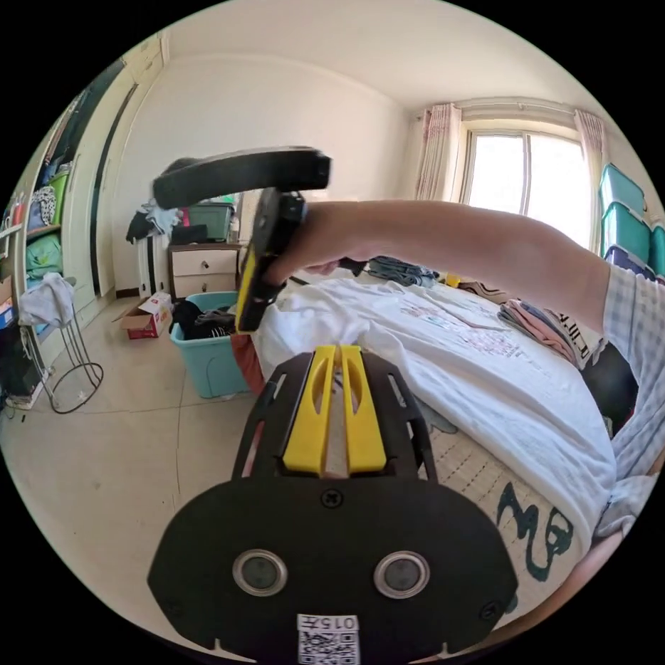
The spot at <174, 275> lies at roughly 149 centimetres from the camera.
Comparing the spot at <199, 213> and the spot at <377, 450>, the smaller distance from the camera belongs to the spot at <377, 450>.
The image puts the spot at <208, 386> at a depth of 81 centimetres.
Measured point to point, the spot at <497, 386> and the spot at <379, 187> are 355 centimetres apart.
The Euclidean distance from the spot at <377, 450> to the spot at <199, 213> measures 235 centimetres.
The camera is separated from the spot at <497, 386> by 23 centimetres.
